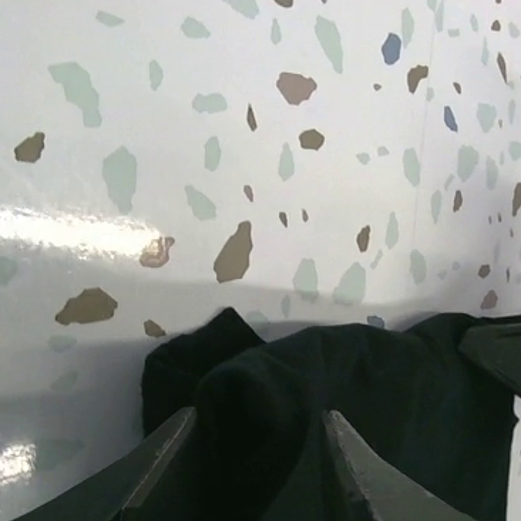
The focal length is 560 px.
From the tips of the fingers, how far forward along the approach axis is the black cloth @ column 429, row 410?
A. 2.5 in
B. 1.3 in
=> A
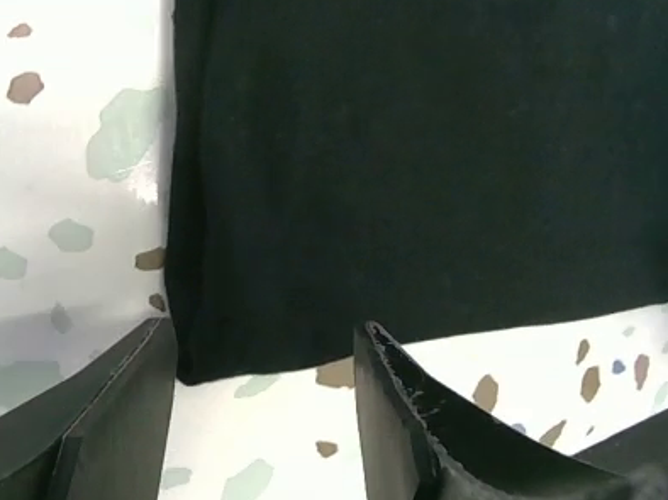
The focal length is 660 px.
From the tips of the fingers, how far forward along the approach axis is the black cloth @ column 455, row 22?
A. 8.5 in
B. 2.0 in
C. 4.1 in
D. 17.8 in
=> C
